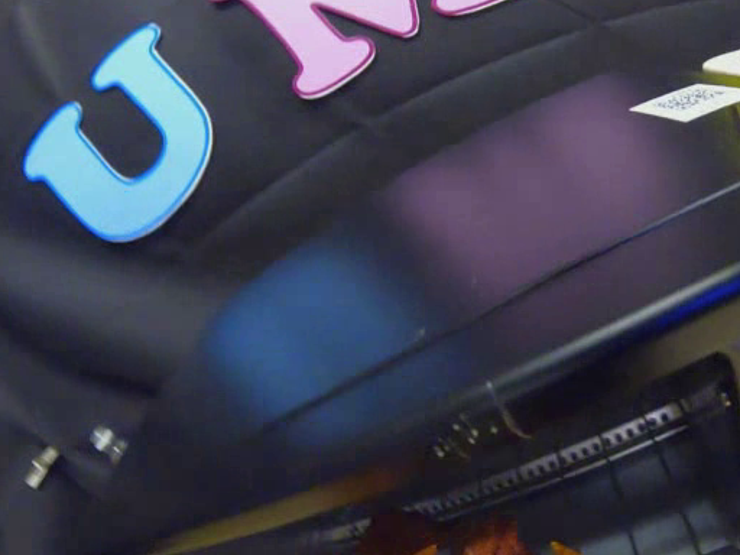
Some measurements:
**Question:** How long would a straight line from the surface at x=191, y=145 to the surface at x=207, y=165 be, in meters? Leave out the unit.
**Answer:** 0.045

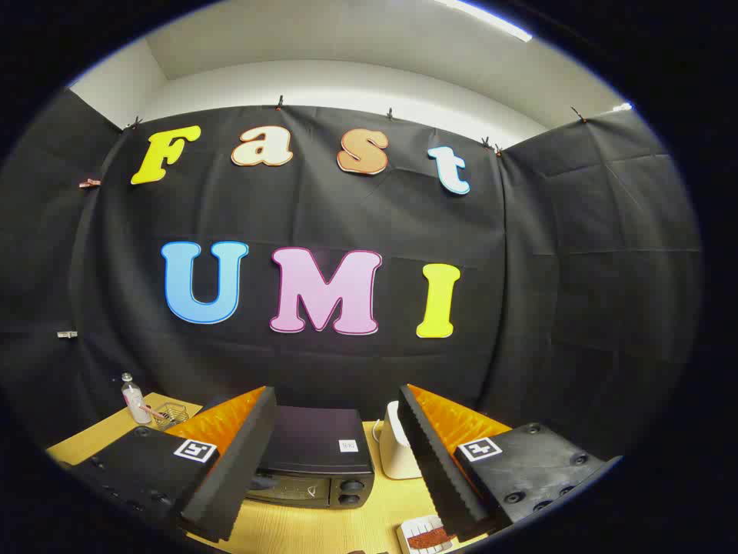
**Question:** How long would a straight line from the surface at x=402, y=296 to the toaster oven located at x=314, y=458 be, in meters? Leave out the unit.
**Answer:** 0.650

